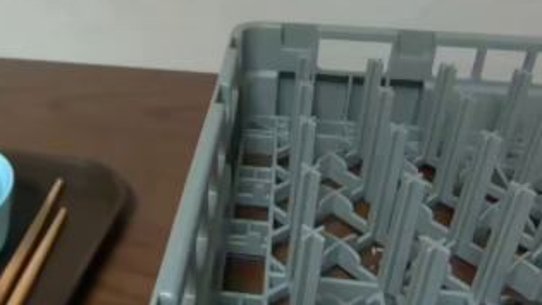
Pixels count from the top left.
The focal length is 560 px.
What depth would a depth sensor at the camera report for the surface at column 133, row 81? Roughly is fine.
588 mm.

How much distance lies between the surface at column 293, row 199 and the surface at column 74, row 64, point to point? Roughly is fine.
369 mm.

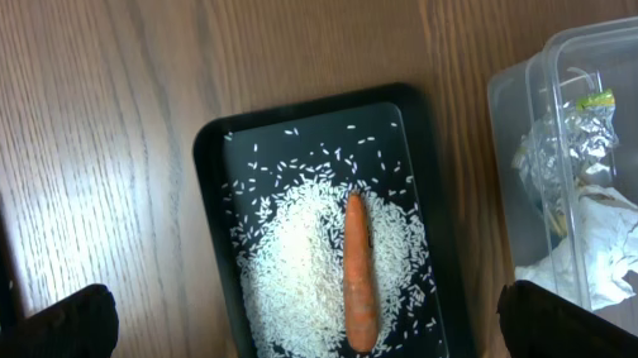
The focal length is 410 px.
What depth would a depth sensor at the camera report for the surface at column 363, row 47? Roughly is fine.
359 mm.

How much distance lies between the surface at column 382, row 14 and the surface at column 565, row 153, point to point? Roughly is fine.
187 mm.

